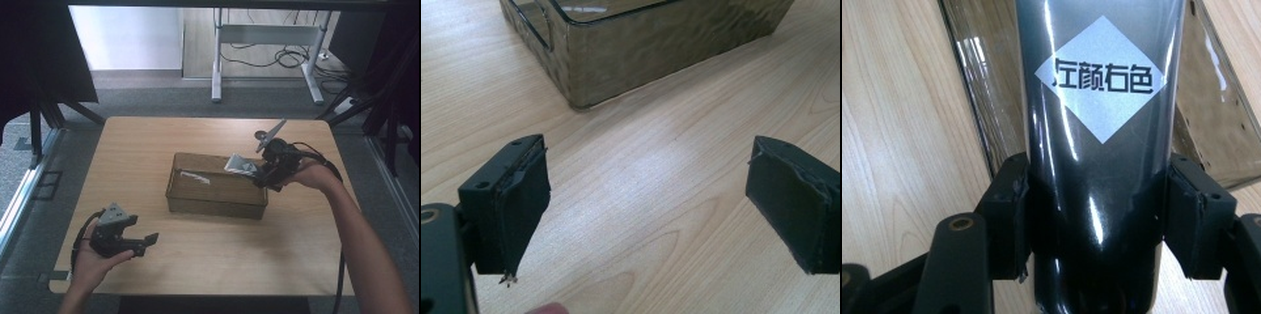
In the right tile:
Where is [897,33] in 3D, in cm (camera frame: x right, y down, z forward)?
(-13.6, -11.0, 26.1)

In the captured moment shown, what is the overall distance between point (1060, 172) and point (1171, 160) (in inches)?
1.57

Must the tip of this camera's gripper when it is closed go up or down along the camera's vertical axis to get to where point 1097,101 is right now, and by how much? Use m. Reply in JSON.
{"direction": "up", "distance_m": 0.021}

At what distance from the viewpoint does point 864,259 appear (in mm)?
234

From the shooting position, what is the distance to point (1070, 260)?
79 millimetres

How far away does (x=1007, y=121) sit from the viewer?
24.2cm

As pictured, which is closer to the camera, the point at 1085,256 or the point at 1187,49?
the point at 1085,256

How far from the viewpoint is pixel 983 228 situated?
0.215 ft

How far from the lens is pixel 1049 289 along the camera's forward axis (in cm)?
8.2

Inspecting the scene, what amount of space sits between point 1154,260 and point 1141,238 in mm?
10

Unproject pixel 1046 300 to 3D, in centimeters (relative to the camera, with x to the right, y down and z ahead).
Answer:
(-0.1, 4.2, 8.3)

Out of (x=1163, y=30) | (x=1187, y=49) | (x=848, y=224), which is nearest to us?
(x=1163, y=30)

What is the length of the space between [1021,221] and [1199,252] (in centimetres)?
4.6

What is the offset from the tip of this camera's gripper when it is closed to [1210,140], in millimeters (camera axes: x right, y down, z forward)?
(103, -19, 94)

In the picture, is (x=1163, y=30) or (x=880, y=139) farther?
(x=880, y=139)

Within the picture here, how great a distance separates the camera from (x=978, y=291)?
0.049 m

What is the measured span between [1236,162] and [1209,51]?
0.245ft

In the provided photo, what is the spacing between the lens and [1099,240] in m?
0.076

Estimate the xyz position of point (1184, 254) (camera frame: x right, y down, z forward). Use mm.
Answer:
(36, 26, 74)

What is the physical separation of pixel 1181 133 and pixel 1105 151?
0.185m

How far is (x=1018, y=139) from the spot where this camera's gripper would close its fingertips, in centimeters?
13.7

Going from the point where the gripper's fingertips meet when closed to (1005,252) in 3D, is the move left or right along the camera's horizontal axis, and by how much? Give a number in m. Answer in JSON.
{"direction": "left", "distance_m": 0.028}

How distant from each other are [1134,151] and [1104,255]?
30 mm

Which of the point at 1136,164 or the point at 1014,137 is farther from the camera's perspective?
the point at 1014,137

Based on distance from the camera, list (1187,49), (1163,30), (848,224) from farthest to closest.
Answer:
(848,224) > (1187,49) > (1163,30)

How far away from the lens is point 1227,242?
0.214 feet

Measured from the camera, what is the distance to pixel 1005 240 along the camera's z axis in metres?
0.072
